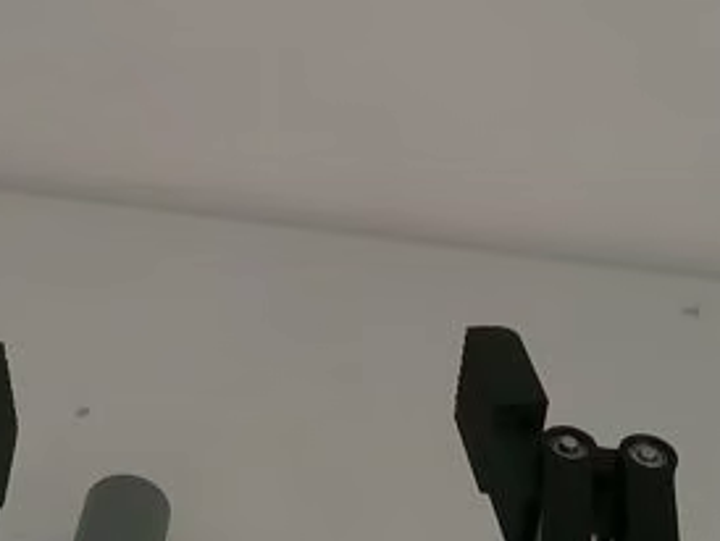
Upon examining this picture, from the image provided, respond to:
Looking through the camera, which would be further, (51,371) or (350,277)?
(350,277)

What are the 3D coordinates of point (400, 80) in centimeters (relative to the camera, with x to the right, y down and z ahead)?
(1.8, -9.1, 49.8)

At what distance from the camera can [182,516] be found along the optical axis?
35.2cm

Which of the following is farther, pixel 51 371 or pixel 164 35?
pixel 164 35

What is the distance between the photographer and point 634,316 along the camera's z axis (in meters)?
0.498

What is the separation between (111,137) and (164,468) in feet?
0.691

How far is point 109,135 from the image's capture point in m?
0.515

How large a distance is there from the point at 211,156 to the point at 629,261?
21.8 cm

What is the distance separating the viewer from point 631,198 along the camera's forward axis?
0.531m

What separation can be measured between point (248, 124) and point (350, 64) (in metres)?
0.059

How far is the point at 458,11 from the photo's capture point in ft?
1.575

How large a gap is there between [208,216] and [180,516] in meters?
0.204

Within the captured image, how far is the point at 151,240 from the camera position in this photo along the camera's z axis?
0.494 m

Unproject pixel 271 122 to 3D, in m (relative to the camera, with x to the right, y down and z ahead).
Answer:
(-0.044, -0.074, 0.511)

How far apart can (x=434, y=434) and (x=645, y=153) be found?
195 millimetres

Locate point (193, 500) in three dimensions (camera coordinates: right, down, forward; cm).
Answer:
(-5.9, 8.1, 35.9)

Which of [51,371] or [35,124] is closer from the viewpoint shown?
[51,371]

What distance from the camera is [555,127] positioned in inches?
20.14

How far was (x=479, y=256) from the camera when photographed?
525 mm

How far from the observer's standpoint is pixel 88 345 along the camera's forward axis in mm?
421

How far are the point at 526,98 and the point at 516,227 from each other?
7.1cm
